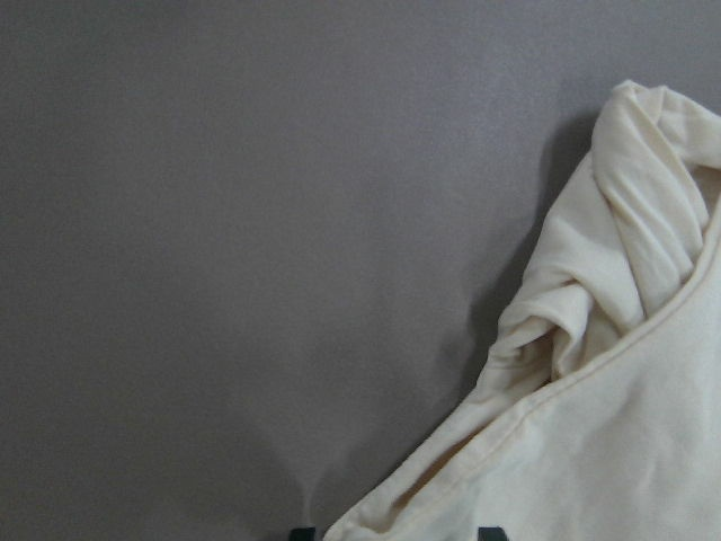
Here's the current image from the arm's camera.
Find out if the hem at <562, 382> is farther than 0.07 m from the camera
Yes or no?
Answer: yes
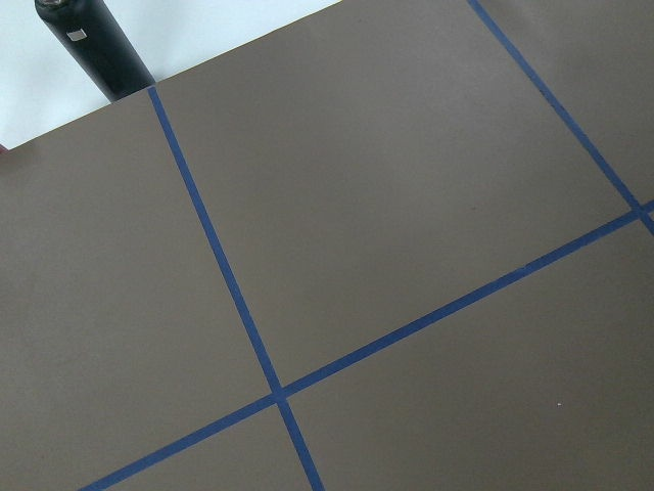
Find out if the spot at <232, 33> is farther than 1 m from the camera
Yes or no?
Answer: no
